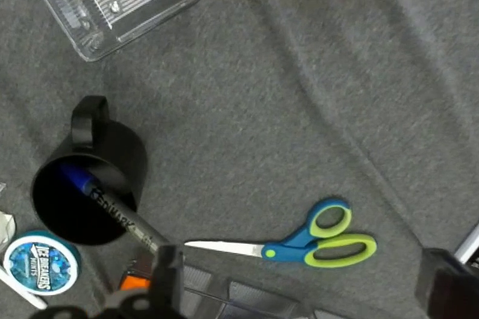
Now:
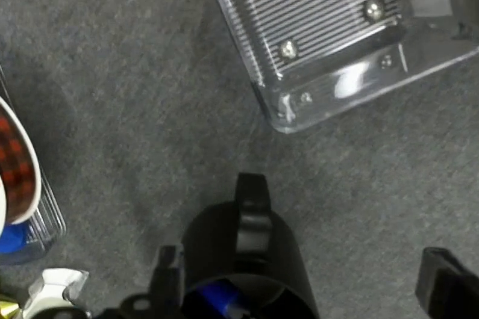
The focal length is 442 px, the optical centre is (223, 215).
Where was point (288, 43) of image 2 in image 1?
[114, 2]
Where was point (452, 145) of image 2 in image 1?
[244, 69]
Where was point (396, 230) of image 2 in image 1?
[219, 135]
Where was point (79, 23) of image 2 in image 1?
out of view
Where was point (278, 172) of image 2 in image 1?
[127, 97]
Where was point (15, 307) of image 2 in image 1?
out of view
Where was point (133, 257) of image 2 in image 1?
[36, 169]
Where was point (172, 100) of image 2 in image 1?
[41, 48]
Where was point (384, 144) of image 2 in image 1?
[197, 71]
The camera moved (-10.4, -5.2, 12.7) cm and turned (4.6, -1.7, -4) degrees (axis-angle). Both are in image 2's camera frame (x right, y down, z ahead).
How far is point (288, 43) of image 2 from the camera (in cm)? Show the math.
In image 1: (114, 2)
Lens distortion: small
With the camera's turn undone = (114, 2) rotated by (-4.6, 1.7, 4) degrees = (145, 39)
Parallax in x = 145 - 288 = -143 px
Pixels from centre = 145 - 223 = -78 px
Depth = (focal length * move right - pixels from centre * move ahead) / parallax = (442 * (-10.4) - (-78) * 12.7) / (-143) = (-4596.8 - (-990.6)) / (-143) = -3606.2 / (-143) = 25.2 cm
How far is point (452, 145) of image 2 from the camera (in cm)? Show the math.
In image 1: (244, 69)
Lens distortion: small
With the camera's turn undone = (244, 69) rotated by (-4.6, 1.7, 4) degrees = (265, 109)
Parallax in x = 265 - 452 = -187 px
Pixels from centre = 265 - 223 = 42 px
Depth = (focal length * move right - pixels from centre * move ahead) / parallax = (442 * (-10.4) - 42 * 12.7) / (-187) = (-4596.8 - 533.4) / (-187) = -5130.2 / (-187) = 27.4 cm
